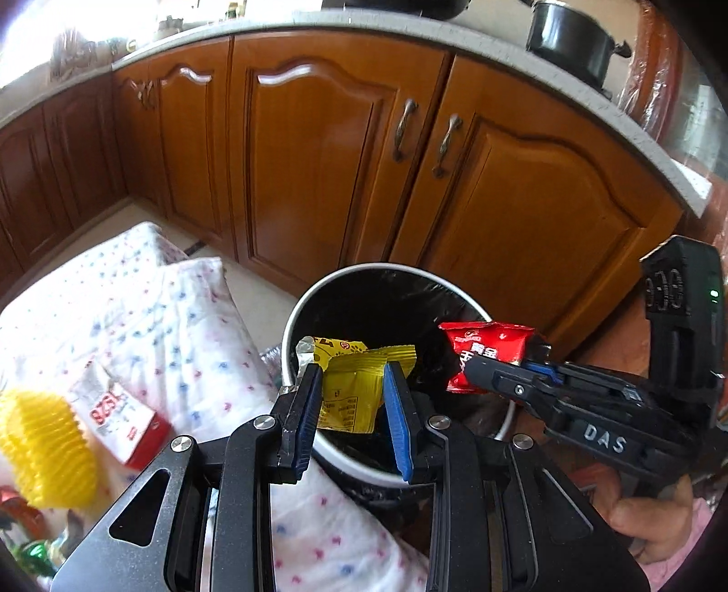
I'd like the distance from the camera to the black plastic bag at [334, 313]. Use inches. About 11 in.
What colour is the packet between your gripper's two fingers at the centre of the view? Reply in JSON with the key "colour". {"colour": "yellow"}
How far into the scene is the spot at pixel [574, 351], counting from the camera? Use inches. About 18 in.
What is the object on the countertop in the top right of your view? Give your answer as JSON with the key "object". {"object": "cooking pot"}
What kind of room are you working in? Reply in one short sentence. I'm in a kitchen with wooden cabinets.
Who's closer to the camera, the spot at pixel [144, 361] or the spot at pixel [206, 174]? The spot at pixel [144, 361].
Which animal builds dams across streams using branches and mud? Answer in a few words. The beaver
